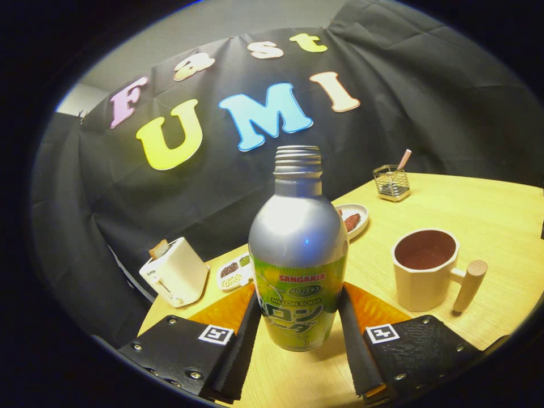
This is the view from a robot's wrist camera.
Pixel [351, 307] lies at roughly 0.089 meters from the camera.
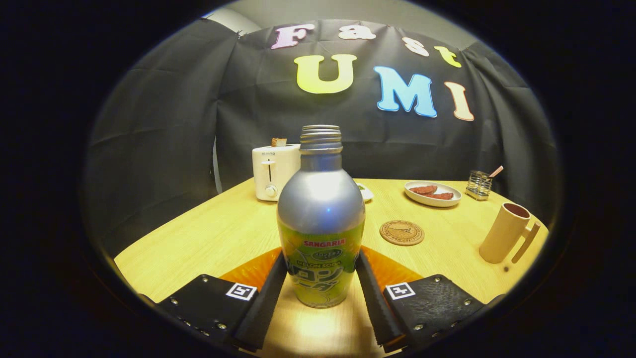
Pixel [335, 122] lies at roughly 0.671 meters from the camera.
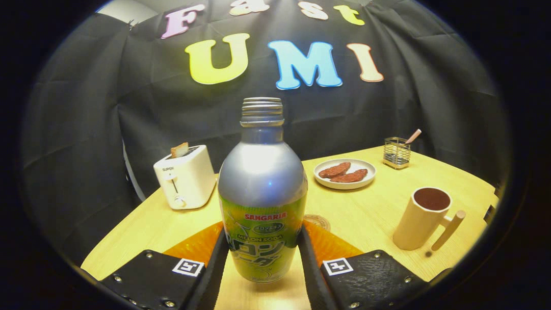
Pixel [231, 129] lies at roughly 0.697 meters from the camera.
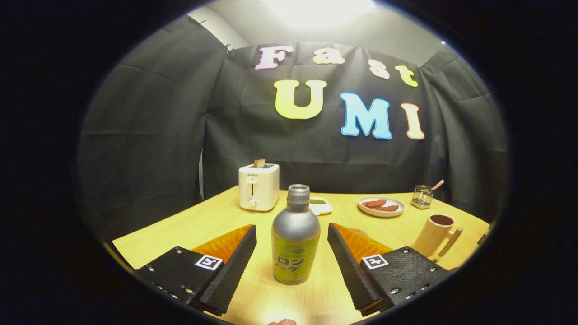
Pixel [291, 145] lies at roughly 0.785 meters from the camera.
